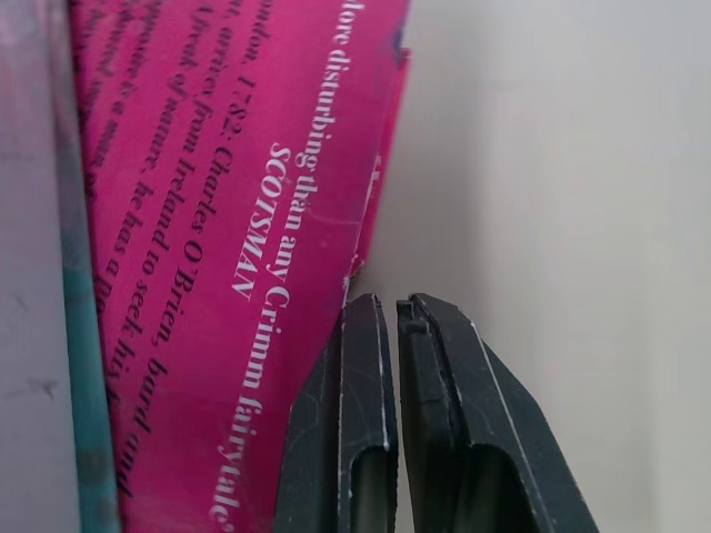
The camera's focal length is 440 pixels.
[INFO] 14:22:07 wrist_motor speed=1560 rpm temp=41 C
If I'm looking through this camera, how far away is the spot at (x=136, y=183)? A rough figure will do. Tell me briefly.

Maybe 102 millimetres.

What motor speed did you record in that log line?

The log line gives a wrist motor speed of 1560 rpm.

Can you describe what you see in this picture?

My two dark gripper fingers are pointing toward the edge of a worn pink book with black and white printed text, with a pale grey and teal item beside it on the left and a plain pale surface on the right.

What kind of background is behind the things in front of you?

It is a plain, pale off-white surface.

